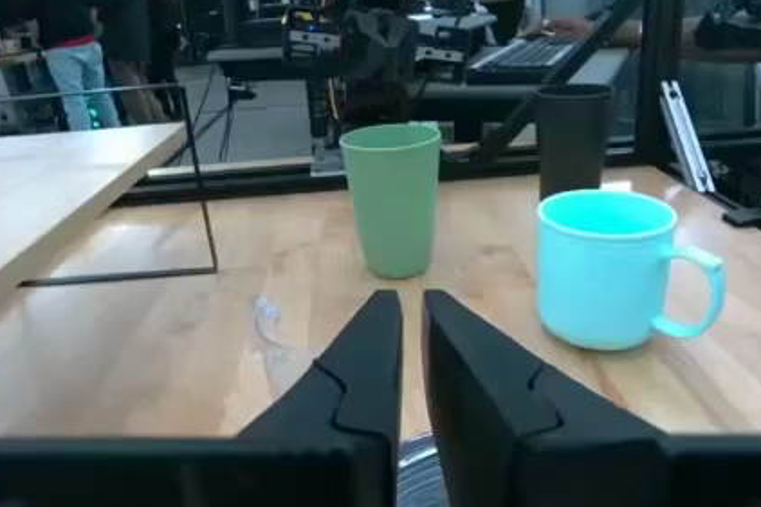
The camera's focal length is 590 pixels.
> If a scanner read this picture from top to bottom, which of the green cup seen at (392, 152) or the mug seen at (608, 251) would get scanned first?
[A] the green cup
[B] the mug
[A]
> A person facing toward the camera: which side of the green cup seen at (392, 152) is the mug seen at (608, 251) on for them, left or right?
[A] right
[B] left
[B]
> Which of the mug seen at (608, 251) or the green cup seen at (392, 152) would a wiper moving downward from the image's top border reach sooner?
[A] the green cup
[B] the mug
[A]
> If a tape measure were stretched from the green cup seen at (392, 152) to the mug seen at (608, 251), which way would it unroll in the image, left or right?
[A] right
[B] left
[A]
